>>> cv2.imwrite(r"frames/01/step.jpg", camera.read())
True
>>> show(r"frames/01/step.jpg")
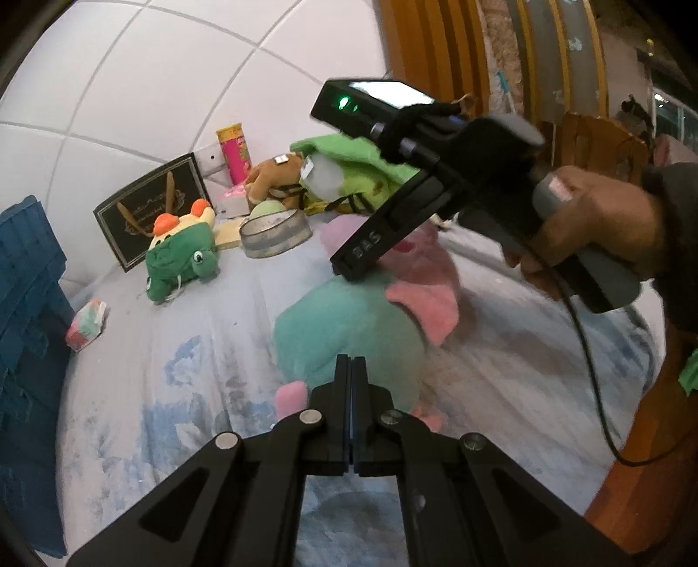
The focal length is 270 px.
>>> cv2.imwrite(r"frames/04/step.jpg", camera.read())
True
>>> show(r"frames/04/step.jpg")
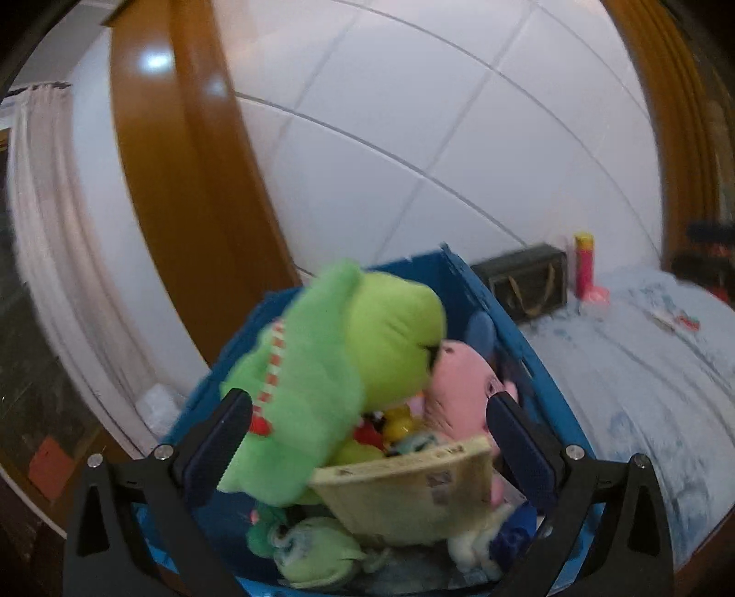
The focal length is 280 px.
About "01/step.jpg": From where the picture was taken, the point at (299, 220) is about 38.1 cm away.
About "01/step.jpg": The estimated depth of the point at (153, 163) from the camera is 51.8 cm.
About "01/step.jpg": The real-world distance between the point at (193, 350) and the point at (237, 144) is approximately 51.7 cm.
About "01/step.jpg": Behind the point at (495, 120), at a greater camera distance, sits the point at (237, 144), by 46.1 cm.
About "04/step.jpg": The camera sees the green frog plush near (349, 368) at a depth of 14.9 cm.
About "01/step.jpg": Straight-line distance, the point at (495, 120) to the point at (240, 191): 53.8 cm.
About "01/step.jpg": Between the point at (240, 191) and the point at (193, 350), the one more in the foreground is the point at (193, 350).
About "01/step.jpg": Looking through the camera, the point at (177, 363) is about 25.1 cm away.
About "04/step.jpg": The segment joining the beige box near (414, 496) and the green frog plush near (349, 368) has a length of 8.7 cm.
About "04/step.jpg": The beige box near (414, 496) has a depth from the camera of 13.7 cm.
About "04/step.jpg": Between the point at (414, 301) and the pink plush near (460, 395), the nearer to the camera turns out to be the point at (414, 301).
